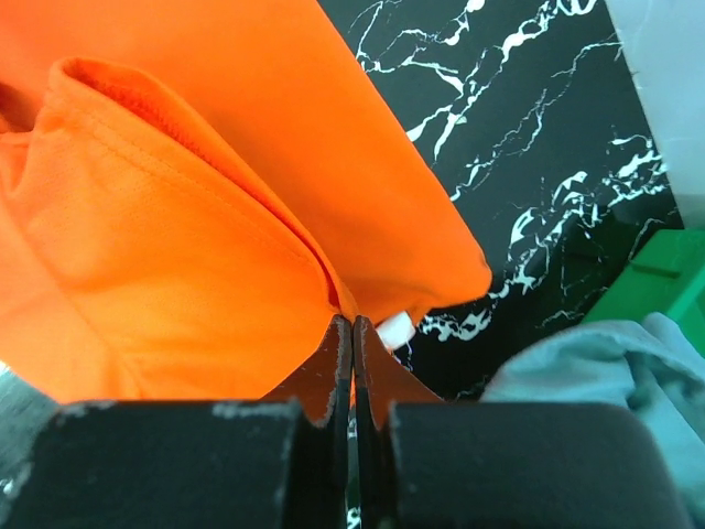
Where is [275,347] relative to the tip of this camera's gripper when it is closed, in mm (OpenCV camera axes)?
(-38, 19, 63)

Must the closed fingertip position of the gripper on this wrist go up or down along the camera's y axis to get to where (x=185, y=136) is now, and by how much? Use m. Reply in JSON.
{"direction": "up", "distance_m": 0.075}

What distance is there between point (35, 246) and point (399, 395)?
0.173m

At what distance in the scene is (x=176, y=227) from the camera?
187 millimetres

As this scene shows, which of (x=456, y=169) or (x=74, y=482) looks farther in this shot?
(x=456, y=169)

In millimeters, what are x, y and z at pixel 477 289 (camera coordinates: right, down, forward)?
(78, 13, 281)

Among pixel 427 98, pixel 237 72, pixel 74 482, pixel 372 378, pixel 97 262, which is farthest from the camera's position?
pixel 427 98

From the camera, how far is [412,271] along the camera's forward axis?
256mm

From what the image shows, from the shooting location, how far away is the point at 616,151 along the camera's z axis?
0.313 metres

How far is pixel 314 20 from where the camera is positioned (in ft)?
0.700

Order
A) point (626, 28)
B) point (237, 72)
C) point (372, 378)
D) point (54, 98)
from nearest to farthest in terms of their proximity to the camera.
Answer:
point (372, 378) < point (54, 98) < point (237, 72) < point (626, 28)

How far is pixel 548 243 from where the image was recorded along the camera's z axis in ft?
1.002

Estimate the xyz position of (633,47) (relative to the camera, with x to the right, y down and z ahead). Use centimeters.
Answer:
(19.0, -15.2, 29.3)

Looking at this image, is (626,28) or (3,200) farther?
(626,28)

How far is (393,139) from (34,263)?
0.183 meters

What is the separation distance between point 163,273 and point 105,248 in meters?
0.025

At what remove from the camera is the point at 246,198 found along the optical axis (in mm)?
188

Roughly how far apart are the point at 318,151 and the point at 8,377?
18.2cm

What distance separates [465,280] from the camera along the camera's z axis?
0.274m

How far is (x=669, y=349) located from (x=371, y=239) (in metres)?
0.158

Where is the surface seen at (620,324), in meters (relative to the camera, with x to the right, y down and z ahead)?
(0.137, 0.029, 0.222)

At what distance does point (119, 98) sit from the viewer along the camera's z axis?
6.70 inches

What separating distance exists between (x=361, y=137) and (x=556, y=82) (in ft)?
0.477

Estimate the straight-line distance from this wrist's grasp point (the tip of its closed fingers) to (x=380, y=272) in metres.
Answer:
0.102

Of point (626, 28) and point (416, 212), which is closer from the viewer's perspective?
point (416, 212)

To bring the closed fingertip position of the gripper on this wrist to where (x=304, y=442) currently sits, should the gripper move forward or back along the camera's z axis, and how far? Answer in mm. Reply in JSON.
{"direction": "back", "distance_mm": 107}

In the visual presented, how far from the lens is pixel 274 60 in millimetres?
210
